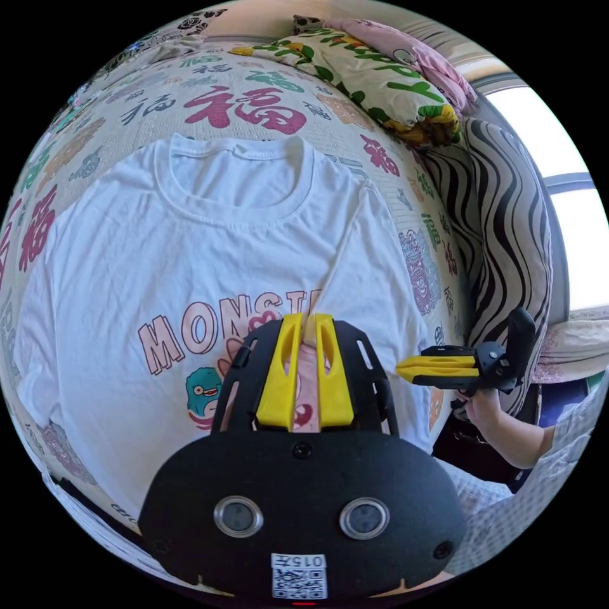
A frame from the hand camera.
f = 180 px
| point [438, 291] observed depth | 350 millimeters |
| point [199, 356] distance to camera | 136 millimeters |
| more distant of point [285, 445] / point [228, 220] | point [228, 220] |
| Distance (point [438, 291], point [228, 220]) | 431 millimeters |
| estimated 3D distance, point [199, 356] to point [314, 282] | 134 millimeters |
| nearest to cam (point [412, 335]|point [304, 307]) | point [304, 307] |
| point-to-point distance point [285, 445]–point [304, 307] | 142 millimeters |
| point [314, 282] camera range | 188 millimeters |
